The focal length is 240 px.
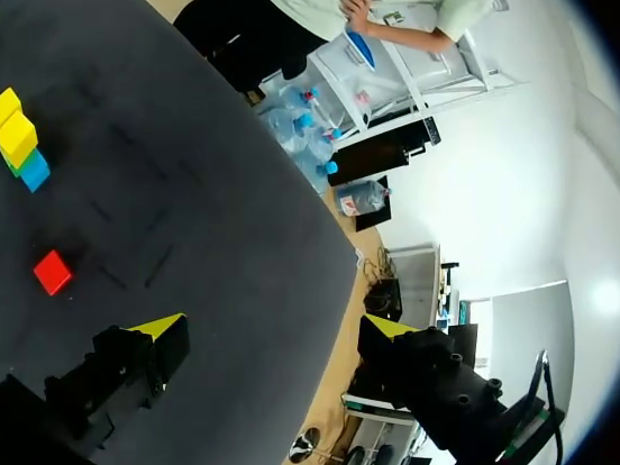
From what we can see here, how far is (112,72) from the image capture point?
17.5 cm

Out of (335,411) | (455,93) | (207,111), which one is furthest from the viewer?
(335,411)

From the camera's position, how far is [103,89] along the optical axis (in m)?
0.169

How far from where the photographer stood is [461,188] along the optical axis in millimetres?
1767

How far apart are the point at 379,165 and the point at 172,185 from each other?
5.334 feet

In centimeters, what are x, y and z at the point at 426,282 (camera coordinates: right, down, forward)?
(146.1, 60.9, 266.7)

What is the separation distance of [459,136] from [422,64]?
821mm

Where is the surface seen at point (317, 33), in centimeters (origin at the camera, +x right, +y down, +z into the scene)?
(3.8, -50.5, 44.5)

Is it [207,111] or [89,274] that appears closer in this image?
[89,274]

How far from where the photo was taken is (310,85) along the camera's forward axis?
55.80 inches

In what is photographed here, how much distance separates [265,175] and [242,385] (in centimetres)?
32.8

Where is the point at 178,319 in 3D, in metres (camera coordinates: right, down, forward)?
(-0.056, 0.038, 0.086)

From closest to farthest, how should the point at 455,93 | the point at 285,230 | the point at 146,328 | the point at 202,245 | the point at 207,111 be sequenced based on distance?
the point at 146,328, the point at 202,245, the point at 207,111, the point at 285,230, the point at 455,93

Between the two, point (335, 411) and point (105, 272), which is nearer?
point (105, 272)

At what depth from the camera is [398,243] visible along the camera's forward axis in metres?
2.494

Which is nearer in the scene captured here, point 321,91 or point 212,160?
point 212,160

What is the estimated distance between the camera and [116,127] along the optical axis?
189 mm

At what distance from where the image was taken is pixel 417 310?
2.563 metres

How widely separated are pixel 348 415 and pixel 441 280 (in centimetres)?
150.8

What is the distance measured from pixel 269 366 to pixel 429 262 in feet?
8.512

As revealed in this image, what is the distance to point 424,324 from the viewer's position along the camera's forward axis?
2.402 meters

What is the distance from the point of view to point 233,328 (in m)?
0.284
